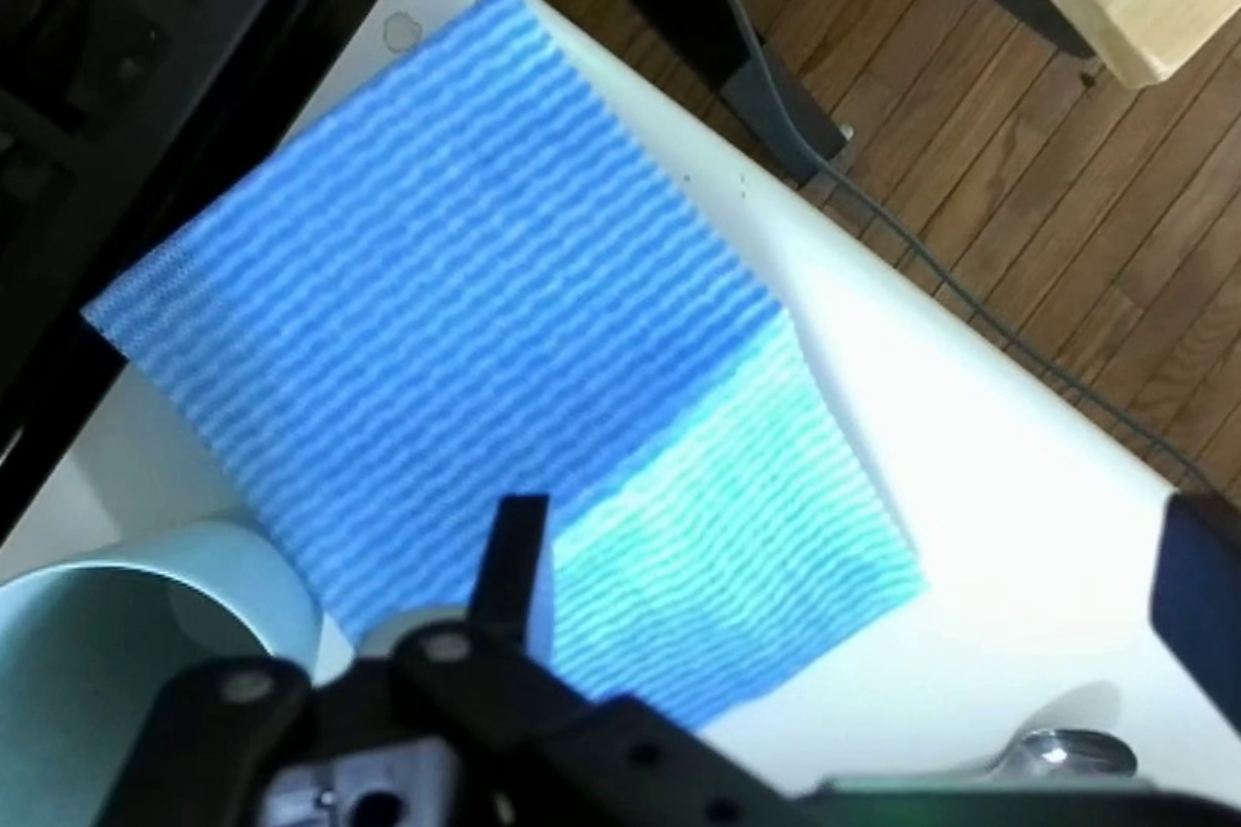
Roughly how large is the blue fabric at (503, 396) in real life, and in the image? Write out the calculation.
Actual size ~ 24.2 cm
Opposite edges: (292, 139), (749, 697)
Size in pixels = sqrt((749 - 292)**2 + (697 - 139)**2) = 721 px
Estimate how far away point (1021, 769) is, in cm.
41.9
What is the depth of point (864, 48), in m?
1.286
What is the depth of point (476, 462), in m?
0.335
